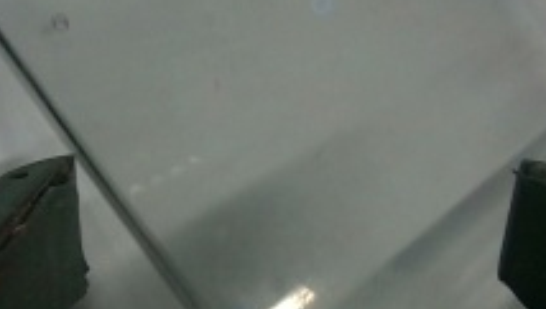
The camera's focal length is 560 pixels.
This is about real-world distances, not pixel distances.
<question>How far is it from the spot at pixel (184, 75) over to the spot at pixel (376, 241)?</question>
<answer>2.5 in</answer>
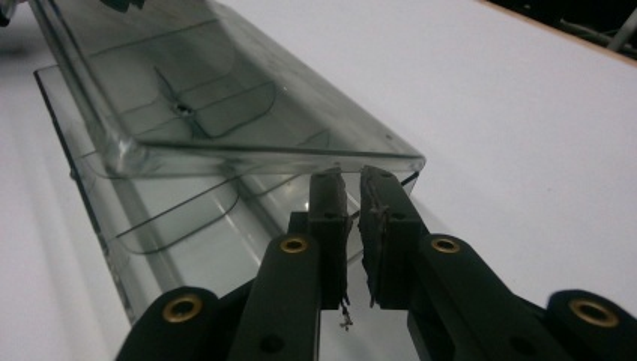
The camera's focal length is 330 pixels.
<question>How far is it from the spot at pixel (604, 68) over to the spot at pixel (15, 259)?</question>
<answer>18.1 in</answer>
